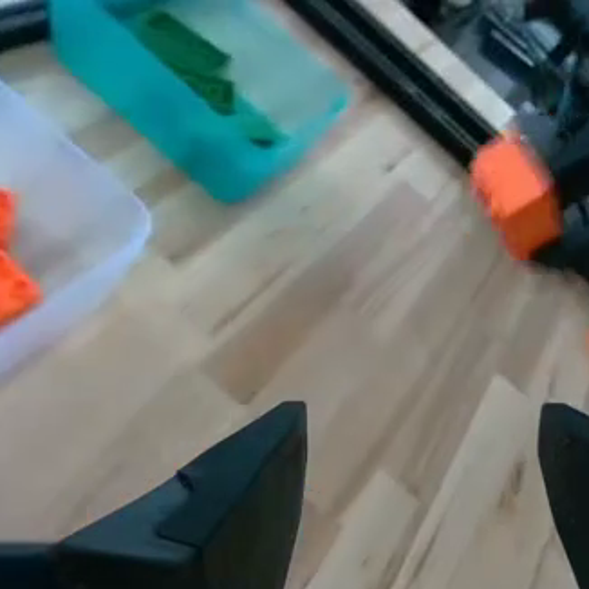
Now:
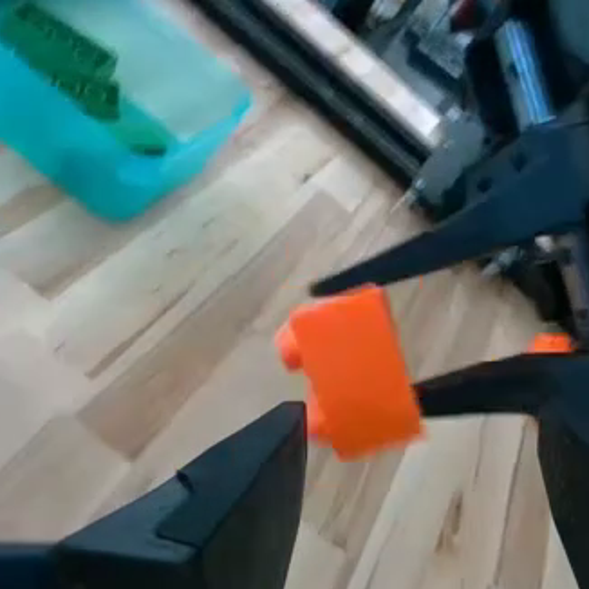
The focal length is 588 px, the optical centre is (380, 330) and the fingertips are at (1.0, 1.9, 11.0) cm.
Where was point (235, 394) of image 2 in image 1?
[327, 356]
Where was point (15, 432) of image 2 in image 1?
[152, 378]
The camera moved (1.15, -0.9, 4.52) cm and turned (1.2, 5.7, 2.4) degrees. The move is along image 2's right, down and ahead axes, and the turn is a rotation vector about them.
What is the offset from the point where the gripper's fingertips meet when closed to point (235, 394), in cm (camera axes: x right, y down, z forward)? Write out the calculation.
Match in image 1: (327, 356)
Lens distortion: small
Without the rotation = (327, 356) rotated by (-1.2, -5.7, -2.4) degrees = (269, 372)
Disparity in x = 269 − 235 = 34 px
Pixels from centre = 269 − 380 = -111 px
Depth = (focal length × move right − pixels from centre × move ahead) ÷ disparity = (588 × 1.15 − (-111) × 4.52) ÷ 34 = (676.2 − (-501.72)) ÷ 34 = 1177.92 ÷ 34 = 34.6 cm
Right of the camera = (x − centre x) × depth ÷ focal length = (235 − 380) × 34.6 ÷ 588 = -8.5 cm
Down from the camera = (y − centre y) × depth ÷ focal length = (394 − 330) × 34.6 ÷ 588 = 3.8 cm
Offset = (right, down, depth) − fingertips = (-8.5, 3.8, 34.6) − (1.0, 1.9, 11.0) = (-9.5, 1.9, 23.6) cm
If I closed now, would that point be between the fingertips? no
